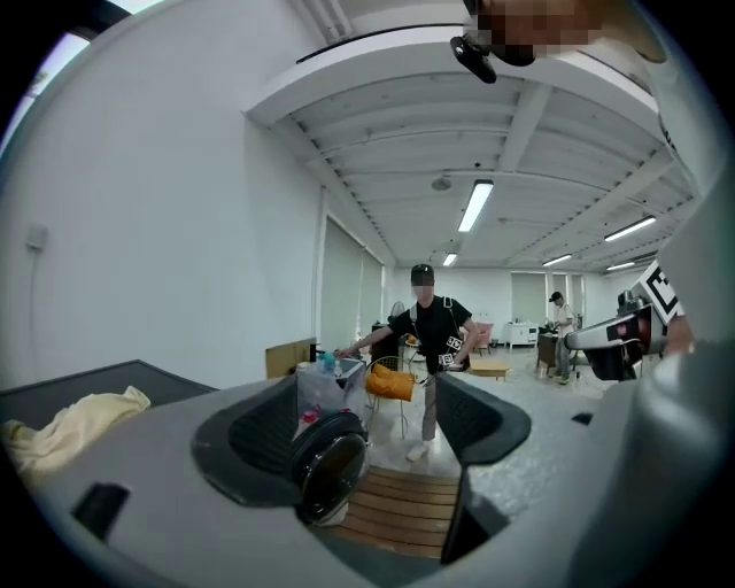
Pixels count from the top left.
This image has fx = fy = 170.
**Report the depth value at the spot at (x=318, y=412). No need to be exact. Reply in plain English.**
The depth is 1.2 metres.

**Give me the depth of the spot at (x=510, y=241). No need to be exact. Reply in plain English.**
Roughly 3.3 metres from the viewpoint.

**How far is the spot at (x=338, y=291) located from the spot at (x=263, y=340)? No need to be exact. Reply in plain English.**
Roughly 1.6 metres.

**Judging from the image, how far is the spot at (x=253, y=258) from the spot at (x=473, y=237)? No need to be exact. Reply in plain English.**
About 3.9 metres, straight-line.

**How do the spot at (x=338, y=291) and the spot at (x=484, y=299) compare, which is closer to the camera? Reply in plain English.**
The spot at (x=338, y=291), it seems.

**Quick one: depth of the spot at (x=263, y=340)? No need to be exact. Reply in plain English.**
Around 1.2 metres.

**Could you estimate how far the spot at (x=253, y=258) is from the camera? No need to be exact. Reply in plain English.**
Approximately 1.1 metres.

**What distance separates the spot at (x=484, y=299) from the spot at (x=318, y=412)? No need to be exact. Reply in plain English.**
Straight line: 5.5 metres.

